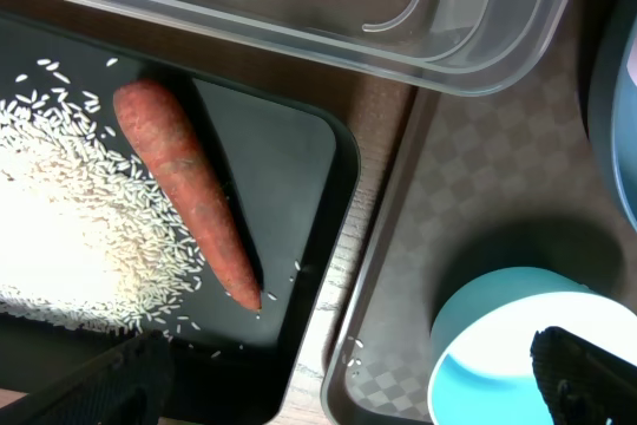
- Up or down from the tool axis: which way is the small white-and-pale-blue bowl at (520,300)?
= down
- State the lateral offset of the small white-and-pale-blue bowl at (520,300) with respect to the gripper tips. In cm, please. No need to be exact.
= 8 to the right
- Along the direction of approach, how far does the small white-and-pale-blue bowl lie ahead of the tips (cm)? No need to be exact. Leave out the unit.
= 7
